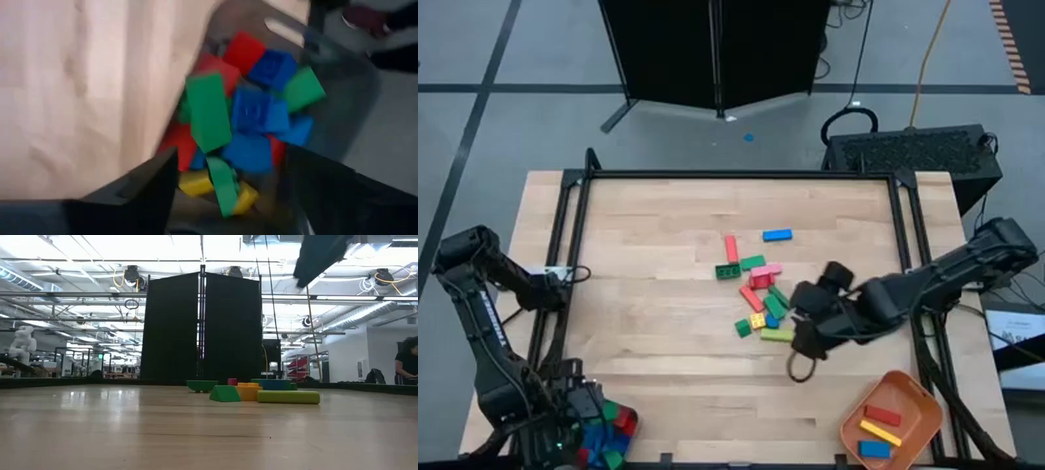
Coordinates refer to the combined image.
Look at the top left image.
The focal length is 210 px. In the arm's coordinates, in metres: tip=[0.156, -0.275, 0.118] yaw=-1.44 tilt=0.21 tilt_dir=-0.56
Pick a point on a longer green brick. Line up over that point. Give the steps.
Longer green brick: pixel (210, 112)
Going straight down, the gripper lands at: (213, 129)
Gap right in the image ~ -0.002 m
Gap up in the image ~ 0.014 m
Image right, in the arm's axes = (cos(yaw), sin(yaw)) = (cos(-1.44), sin(-1.44)) = (0.130, -0.991)
Image up, in the arm's axes = (-sin(yaw), cos(yaw)) = (0.991, 0.130)
Move = gap right * image right + gap up * image up = -0.002 * (0.130, -0.991) + 0.014 * (0.991, 0.130) = (0.014, 0.004) m
New position = tip + move = (0.156, -0.275) + (0.014, 0.004) = (0.170, -0.271) m
Length of the move = sqrt(0.014**2 + 0.004**2) = 0.015 m
Lined up before the move (within 0.02 m)? 0.015 < 0.02, so yes
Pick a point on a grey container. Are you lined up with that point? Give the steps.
Grey container: pixel (340, 130)
Going straight down, the gripper lands at: (213, 129)
Gap right in the image ~ 0.108 m
Gap up in the image ~ -0.004 m
Image right, in the arm's axes = (cos(yaw), sin(yaw)) = (cos(-1.44), sin(-1.44)) = (0.130, -0.991)
Image up, in the arm's axes = (-sin(yaw), cos(yaw)) = (0.991, 0.130)
Move = gap right * image right + gap up * image up = 0.108 * (0.130, -0.991) + (-0.004) * (0.991, 0.130) = (0.010, -0.108) m
New position = tip + move = (0.156, -0.275) + (0.010, -0.108) = (0.166, -0.383) m
Length of the move = sqrt(0.010**2 + (-0.108)**2) = 0.108 m
Lined up (within 0.02 m)? 0.108 >= 0.02, so no
